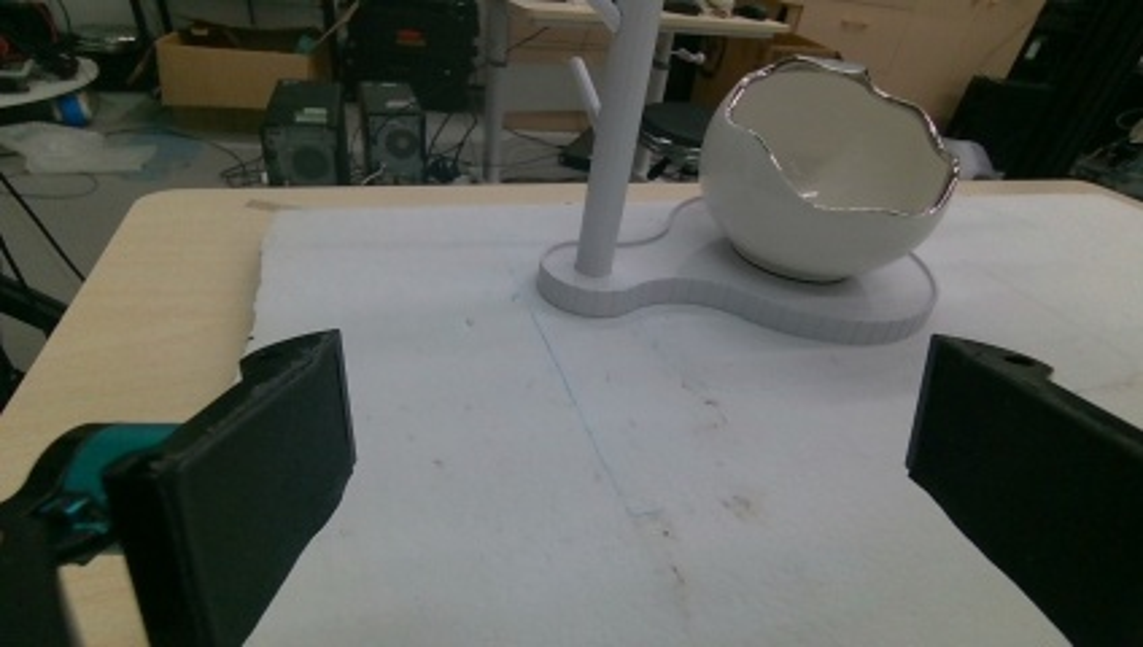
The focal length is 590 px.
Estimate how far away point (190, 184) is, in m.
1.873
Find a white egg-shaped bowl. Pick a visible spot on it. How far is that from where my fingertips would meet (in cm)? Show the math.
Where the fingertips would meet: pixel (621, 362), depth ≈ 11.4 cm
White egg-shaped bowl: pixel (826, 165), depth ≈ 36.8 cm
Forward = object depth - fingertip depth = 36.8 - 11.4 = 25.4 cm
Right of the fingertips ≈ 15.1 cm
Down from the fingertips ≈ -10.7 cm
Distance = √(forward² + right² + down²) = √(25.4² + 15.1² + (-10.7)²) = 31.4 cm
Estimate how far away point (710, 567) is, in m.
0.194
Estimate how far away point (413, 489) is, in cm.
20.6
